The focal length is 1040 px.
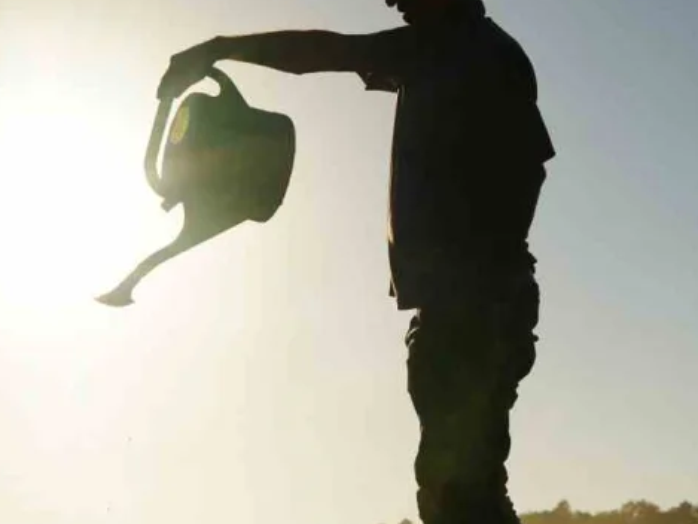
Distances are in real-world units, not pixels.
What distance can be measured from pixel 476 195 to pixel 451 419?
0.92 meters

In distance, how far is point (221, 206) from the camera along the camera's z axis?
194 inches

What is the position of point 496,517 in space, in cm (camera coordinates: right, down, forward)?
(58, 102, 431)

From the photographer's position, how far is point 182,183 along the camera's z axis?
4.92 metres

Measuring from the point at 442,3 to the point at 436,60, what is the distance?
28 centimetres

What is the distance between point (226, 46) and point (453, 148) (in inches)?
43.1

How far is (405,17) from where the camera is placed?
474 cm

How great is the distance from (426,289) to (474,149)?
0.61 meters

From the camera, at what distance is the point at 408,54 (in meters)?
4.61

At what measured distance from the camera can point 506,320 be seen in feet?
14.4

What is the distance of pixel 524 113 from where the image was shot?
4.54 meters

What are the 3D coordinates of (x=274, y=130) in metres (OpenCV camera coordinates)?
(-0.36, -0.64, 5.03)

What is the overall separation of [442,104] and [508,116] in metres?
0.28

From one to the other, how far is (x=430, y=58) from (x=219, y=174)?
3.64 ft

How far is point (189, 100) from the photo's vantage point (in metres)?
5.04

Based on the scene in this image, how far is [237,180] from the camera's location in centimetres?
492

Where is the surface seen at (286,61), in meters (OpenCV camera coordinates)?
(-0.27, -0.87, 4.54)

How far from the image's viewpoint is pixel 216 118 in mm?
4985
